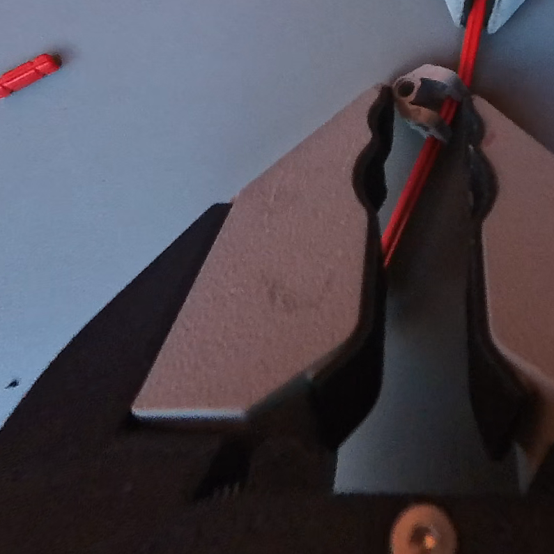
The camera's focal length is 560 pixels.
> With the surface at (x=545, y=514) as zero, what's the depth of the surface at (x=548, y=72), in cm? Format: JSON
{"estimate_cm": 8.7}
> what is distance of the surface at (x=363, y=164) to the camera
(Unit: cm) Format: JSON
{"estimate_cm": 10.2}
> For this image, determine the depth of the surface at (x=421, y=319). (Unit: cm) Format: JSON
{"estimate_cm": 14.8}
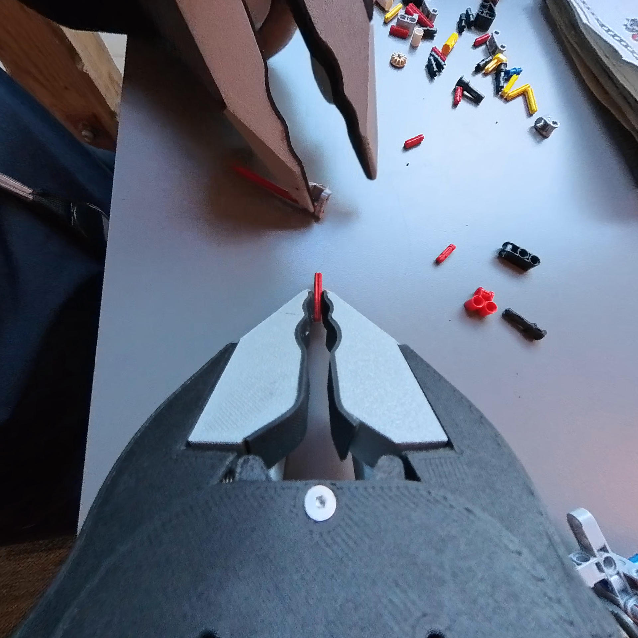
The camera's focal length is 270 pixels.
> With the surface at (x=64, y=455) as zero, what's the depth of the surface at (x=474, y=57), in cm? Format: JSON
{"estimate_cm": 3.7}
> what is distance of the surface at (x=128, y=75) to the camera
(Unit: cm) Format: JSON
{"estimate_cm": 19.0}
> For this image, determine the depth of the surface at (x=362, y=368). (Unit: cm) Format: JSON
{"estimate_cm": 8.6}
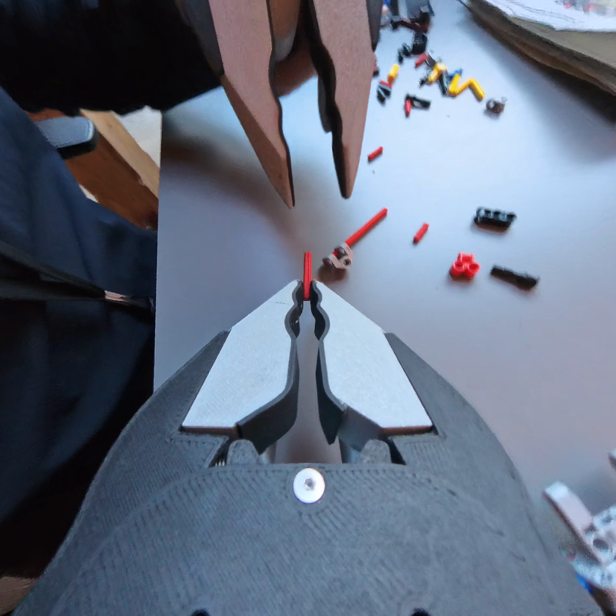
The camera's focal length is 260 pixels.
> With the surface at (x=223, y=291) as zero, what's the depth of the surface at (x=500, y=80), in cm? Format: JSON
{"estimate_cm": 3.5}
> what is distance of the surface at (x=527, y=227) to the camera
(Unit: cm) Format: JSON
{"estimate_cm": 17.1}
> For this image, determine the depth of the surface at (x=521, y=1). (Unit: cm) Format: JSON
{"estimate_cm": 24.7}
